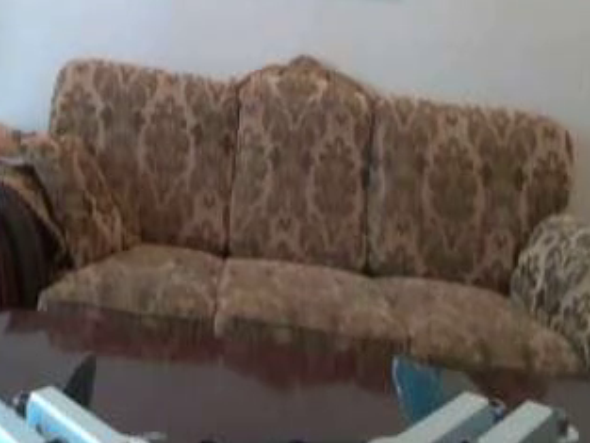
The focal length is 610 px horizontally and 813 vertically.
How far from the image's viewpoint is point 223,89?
2422 mm

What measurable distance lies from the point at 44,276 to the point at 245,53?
1.212m

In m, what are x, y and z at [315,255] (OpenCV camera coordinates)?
(0.070, 0.092, 2.383)

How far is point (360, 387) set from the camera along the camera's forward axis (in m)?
1.312

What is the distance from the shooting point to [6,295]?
69.85 inches

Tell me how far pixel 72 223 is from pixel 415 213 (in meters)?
1.271

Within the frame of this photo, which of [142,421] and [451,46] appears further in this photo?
[451,46]

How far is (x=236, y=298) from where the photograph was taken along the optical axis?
6.110 ft

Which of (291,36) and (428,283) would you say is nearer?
(428,283)

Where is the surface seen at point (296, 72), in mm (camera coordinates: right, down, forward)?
(1, -463, 2516)

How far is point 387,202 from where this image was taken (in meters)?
2.418

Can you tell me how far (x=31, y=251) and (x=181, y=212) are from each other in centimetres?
67.0

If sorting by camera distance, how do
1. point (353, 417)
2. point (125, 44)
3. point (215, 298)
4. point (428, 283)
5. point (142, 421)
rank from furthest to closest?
point (125, 44) → point (428, 283) → point (215, 298) → point (353, 417) → point (142, 421)

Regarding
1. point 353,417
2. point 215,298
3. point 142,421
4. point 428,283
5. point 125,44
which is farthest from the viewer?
point 125,44

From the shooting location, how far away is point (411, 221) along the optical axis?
7.903 ft

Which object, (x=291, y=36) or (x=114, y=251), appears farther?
(x=291, y=36)

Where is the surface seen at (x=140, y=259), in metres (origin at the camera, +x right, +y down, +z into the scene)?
(-0.531, 0.095, 2.053)

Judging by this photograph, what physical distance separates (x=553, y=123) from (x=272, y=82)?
1.073 meters

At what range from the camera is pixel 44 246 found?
1.825 metres

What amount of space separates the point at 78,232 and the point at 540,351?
1422mm

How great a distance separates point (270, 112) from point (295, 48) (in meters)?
0.362

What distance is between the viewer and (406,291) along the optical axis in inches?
88.00

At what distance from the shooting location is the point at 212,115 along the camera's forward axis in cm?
238.6
